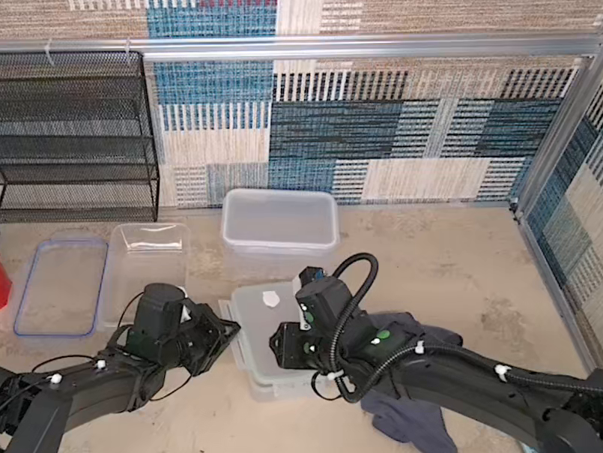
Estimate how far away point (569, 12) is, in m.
0.936
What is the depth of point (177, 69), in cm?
101.0
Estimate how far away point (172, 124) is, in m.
1.104
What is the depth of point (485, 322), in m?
1.049
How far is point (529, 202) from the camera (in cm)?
123.2
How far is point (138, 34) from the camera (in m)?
0.953
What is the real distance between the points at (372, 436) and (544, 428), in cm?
45.4
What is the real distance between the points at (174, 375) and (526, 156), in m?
0.860
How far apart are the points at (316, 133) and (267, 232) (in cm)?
23.9
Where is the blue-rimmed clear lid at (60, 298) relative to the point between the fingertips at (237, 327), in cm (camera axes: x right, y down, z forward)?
-34.6, -3.8, 17.9
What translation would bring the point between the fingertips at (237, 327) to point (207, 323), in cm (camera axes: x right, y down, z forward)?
-4.6, -1.6, -9.6
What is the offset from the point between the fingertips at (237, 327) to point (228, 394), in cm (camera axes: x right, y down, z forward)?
-1.6, 11.8, 3.2
